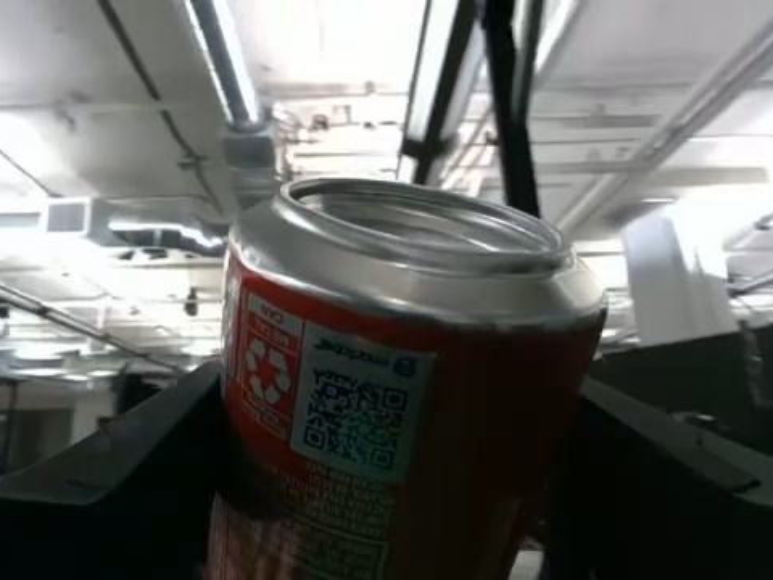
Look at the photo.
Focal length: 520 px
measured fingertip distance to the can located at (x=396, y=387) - 4.0 cm
